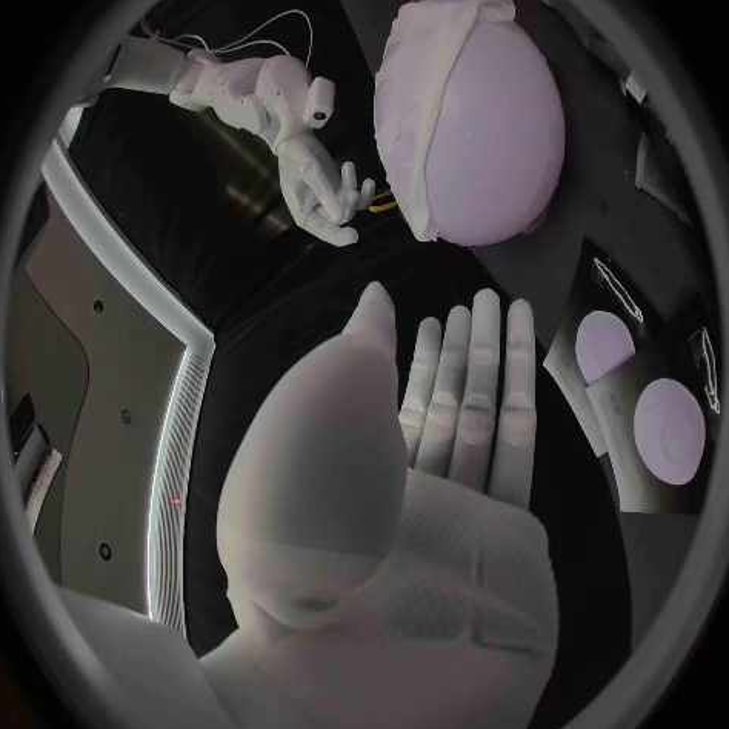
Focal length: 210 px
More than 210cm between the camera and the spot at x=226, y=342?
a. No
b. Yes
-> a.
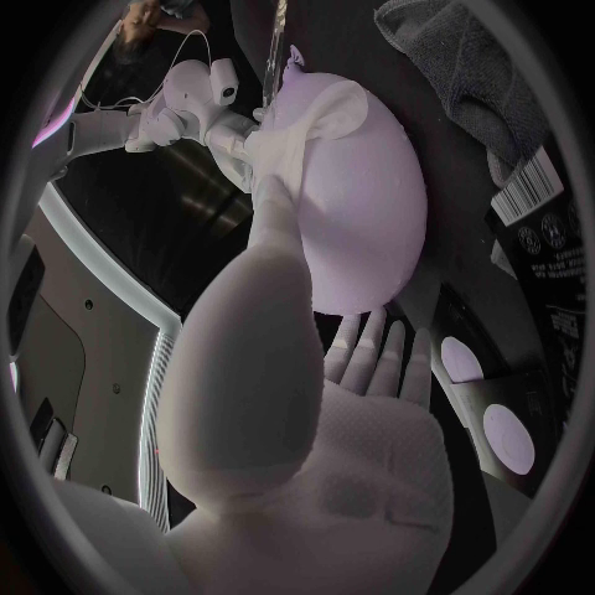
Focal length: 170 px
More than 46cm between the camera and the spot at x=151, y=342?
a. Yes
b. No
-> a.
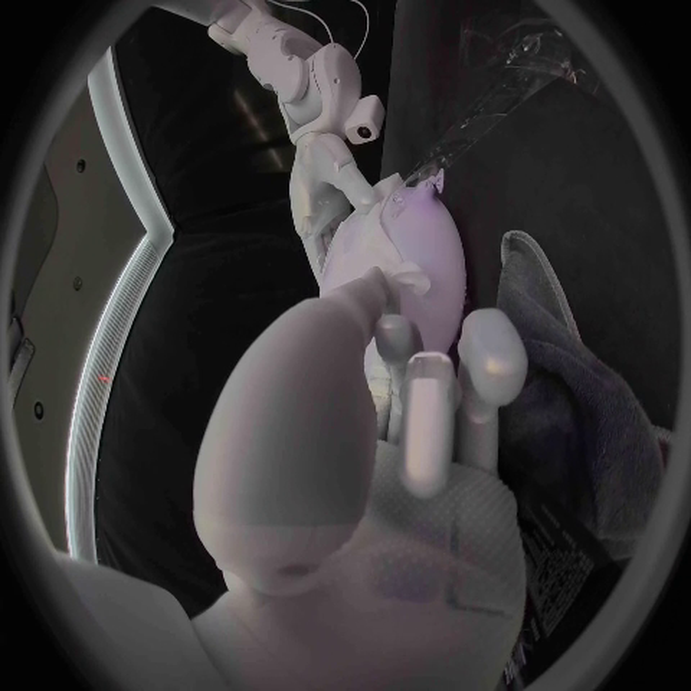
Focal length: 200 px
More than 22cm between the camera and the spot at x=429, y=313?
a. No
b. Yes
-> a.
